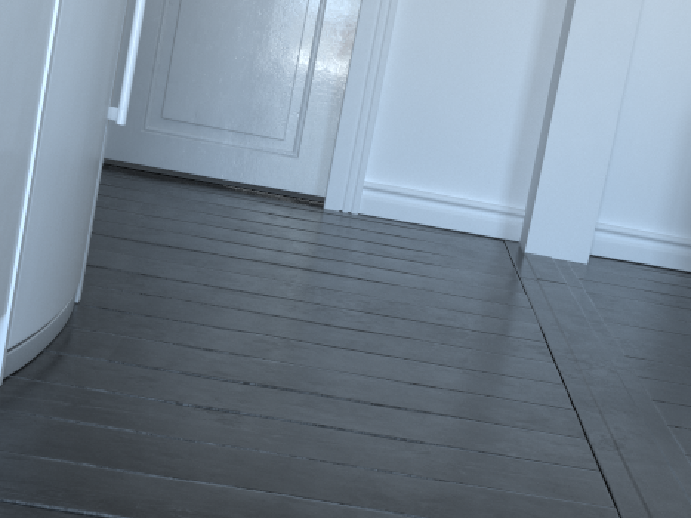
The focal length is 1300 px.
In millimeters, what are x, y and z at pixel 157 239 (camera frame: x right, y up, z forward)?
(-524, 60, 3760)

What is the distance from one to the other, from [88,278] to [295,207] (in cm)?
139

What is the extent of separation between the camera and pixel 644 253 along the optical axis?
4.63m

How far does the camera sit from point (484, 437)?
2.60 m

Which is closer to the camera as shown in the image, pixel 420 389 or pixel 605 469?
pixel 605 469

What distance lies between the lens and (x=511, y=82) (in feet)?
14.9

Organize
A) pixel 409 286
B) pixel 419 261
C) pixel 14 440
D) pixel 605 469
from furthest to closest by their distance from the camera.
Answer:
pixel 419 261
pixel 409 286
pixel 605 469
pixel 14 440

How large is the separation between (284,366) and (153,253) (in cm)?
89

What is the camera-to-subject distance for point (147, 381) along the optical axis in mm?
2608

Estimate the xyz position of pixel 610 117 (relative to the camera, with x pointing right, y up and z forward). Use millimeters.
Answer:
(898, 477, 4348)

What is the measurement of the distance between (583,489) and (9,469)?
101 cm

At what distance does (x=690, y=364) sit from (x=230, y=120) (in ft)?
6.46

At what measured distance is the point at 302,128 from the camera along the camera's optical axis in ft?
15.3

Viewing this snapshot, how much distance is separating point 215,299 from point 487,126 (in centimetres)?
165

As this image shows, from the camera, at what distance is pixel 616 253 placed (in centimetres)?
463

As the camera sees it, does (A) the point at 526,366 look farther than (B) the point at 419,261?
No

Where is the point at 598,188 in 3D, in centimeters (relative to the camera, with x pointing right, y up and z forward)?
(86, 24, 440)

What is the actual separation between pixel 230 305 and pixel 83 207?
57 centimetres

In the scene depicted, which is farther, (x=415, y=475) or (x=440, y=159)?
(x=440, y=159)

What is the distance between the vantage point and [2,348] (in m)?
2.43

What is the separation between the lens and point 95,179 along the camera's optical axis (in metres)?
2.88

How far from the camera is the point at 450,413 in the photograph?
2.71m

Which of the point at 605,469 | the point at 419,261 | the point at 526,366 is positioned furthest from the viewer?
the point at 419,261
